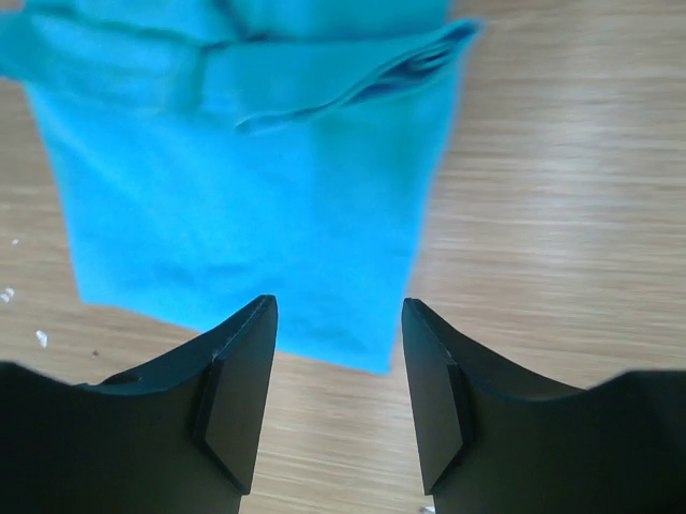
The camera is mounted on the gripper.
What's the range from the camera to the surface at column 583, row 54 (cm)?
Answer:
17.0 centimeters
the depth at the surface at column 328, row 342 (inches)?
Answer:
9.4 inches
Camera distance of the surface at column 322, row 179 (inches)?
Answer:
8.1 inches
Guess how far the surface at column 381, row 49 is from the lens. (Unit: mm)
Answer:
173 millimeters
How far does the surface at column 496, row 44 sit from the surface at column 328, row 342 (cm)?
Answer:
16.8 centimeters
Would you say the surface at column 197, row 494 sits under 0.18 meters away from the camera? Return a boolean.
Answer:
true
